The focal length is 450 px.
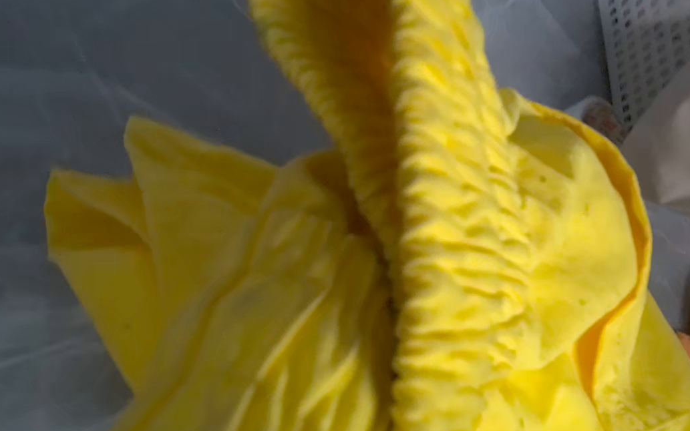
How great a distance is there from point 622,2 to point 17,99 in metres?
0.51

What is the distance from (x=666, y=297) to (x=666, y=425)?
1.155ft

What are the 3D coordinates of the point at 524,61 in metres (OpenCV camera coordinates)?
(0.161, -0.126, 0.423)

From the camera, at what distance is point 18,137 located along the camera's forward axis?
0.21 meters

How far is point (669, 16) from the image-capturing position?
16.33 inches

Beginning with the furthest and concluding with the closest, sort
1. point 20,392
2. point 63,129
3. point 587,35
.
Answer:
point 587,35 → point 63,129 → point 20,392

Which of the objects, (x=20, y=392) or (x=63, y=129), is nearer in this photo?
(x=20, y=392)

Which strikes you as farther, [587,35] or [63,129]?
[587,35]

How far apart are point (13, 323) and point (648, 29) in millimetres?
531

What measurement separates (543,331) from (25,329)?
0.21m

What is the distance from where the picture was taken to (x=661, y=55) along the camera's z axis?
42.1 centimetres

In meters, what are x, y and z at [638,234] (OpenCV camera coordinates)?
(0.118, 0.008, 0.180)

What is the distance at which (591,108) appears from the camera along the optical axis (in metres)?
0.42

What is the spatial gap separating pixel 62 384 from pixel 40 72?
5.51 inches

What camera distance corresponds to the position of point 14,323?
0.20m

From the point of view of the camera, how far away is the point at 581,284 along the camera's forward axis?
0.495 ft

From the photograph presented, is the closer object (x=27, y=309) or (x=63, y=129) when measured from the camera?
(x=27, y=309)

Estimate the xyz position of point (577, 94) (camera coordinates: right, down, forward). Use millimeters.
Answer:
(228, -108, 457)

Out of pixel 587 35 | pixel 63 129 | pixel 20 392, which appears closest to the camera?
pixel 20 392

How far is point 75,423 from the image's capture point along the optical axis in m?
0.20

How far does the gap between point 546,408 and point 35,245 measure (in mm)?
228

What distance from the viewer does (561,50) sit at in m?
0.46

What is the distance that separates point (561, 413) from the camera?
0.529 ft
